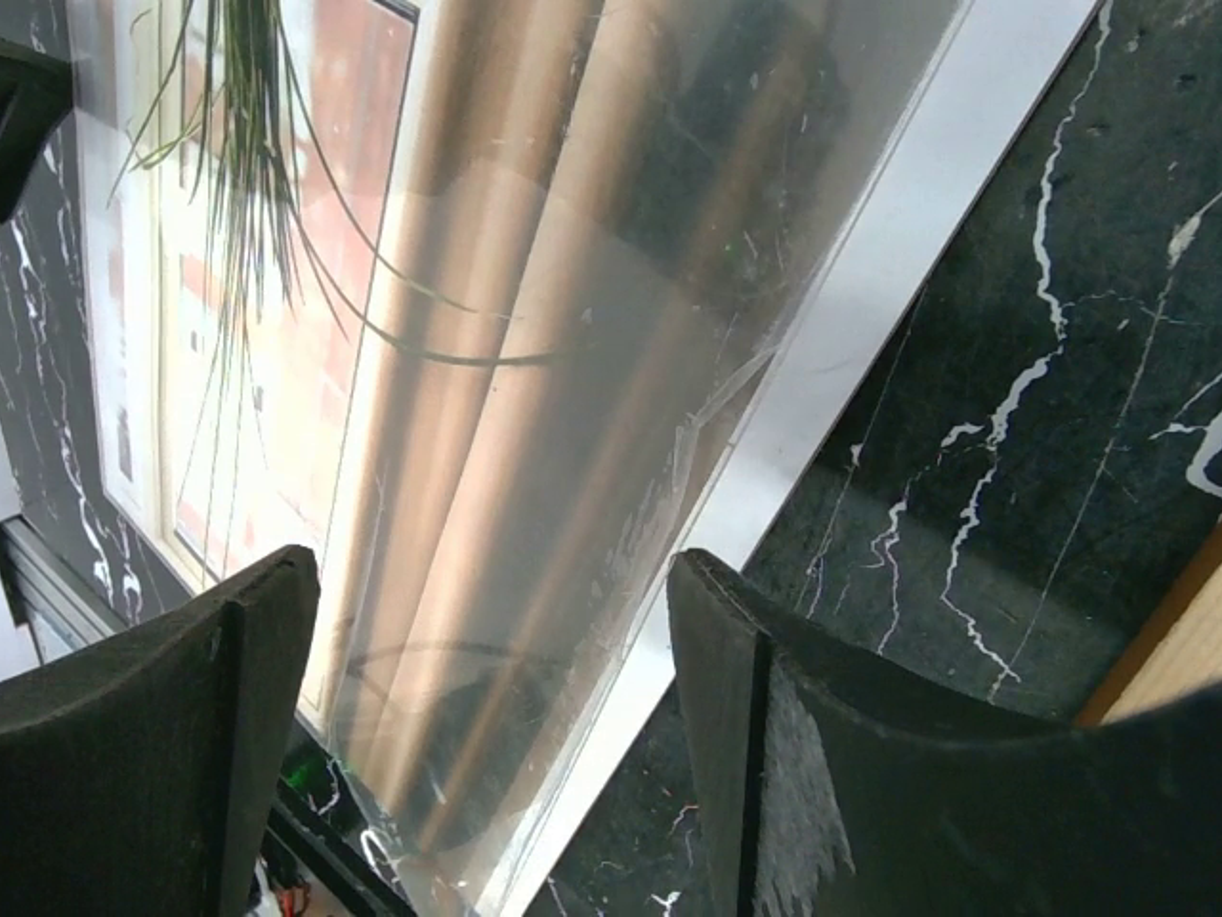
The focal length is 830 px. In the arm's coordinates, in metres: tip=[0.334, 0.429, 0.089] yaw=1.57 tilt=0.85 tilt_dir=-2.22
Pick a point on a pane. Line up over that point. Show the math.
Pane: at (598, 161)
Going straight down, the gripper lands at: (675, 463)
Error right in the image ≈ -0.022 m
Error up in the image ≈ 0.065 m
Image right, in the arm's axes = (cos(yaw), sin(yaw)) = (cos(1.57), sin(1.57)) = (0.001, 1.000)
Image up, in the arm's axes = (-sin(yaw), cos(yaw)) = (-1.000, 0.001)
Move = error right × image right + error up × image up = -0.022 × (0.001, 1.000) + 0.065 × (-1.000, 0.001) = (-0.065, -0.022) m
Goal = tip + move = (0.334, 0.429) + (-0.065, -0.022) = (0.269, 0.407) m
Length of the move = √((-0.065)² + (-0.022)²) = 0.069 m
Already lined up (within 0.02 m)? 0.069 ≥ 0.02, so no
